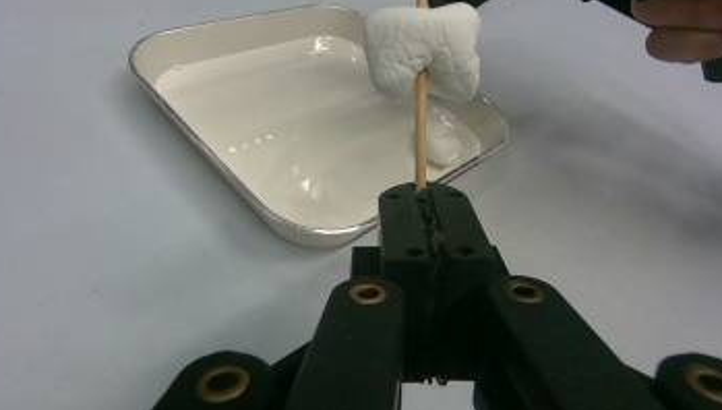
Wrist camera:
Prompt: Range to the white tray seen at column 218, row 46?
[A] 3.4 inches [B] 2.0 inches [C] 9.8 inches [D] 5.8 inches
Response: [C]

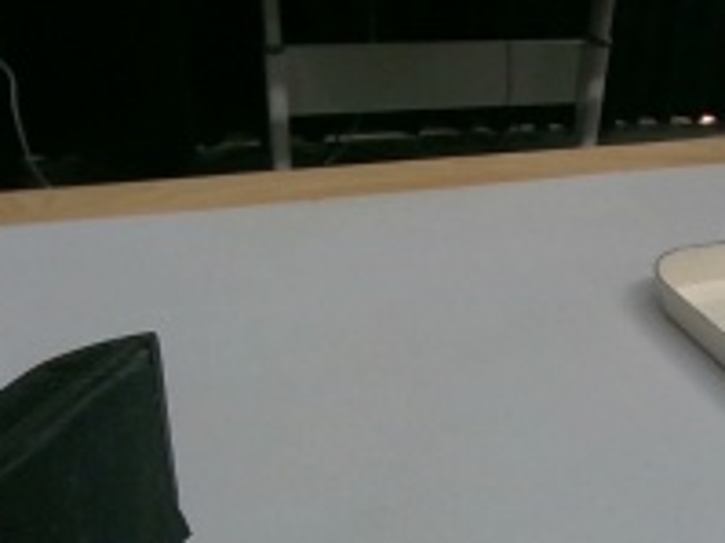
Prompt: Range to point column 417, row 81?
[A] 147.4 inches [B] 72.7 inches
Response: [B]

